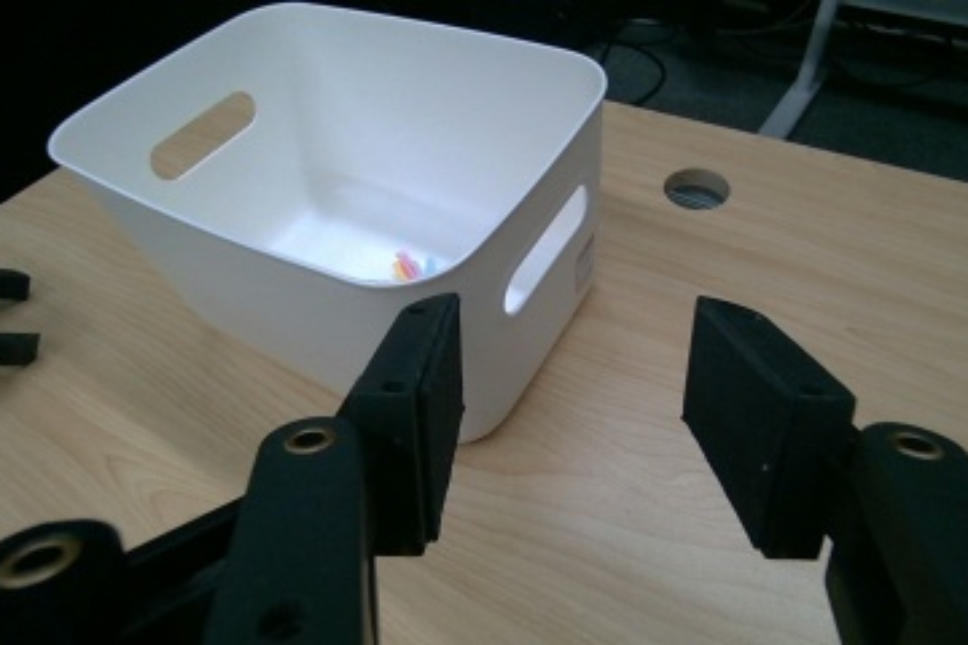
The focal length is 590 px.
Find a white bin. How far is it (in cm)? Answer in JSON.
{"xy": [410, 146], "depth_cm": 42.2}
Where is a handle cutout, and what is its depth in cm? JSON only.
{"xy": [219, 124], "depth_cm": 57.2}
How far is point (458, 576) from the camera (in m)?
0.289
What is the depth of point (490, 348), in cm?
26.8
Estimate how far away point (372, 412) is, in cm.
7.2
